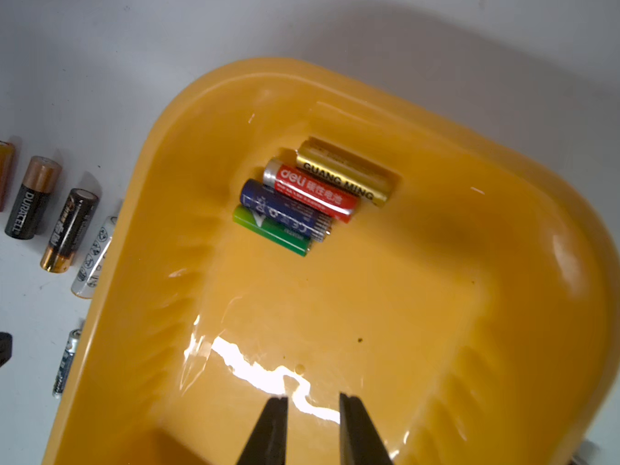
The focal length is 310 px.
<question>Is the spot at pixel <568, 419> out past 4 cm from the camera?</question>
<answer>yes</answer>
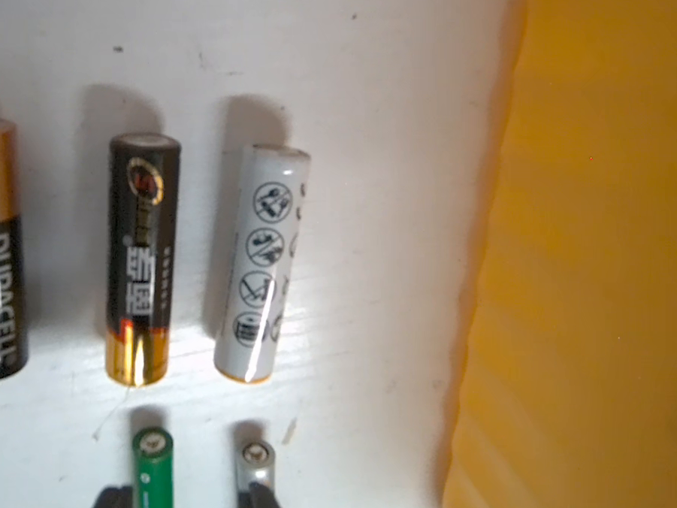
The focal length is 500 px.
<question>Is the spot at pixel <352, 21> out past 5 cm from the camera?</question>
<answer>yes</answer>
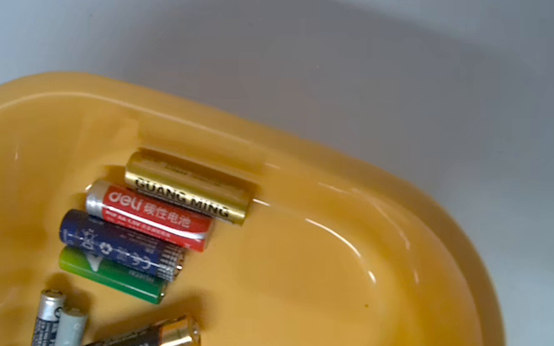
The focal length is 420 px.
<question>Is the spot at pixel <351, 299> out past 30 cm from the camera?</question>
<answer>no</answer>
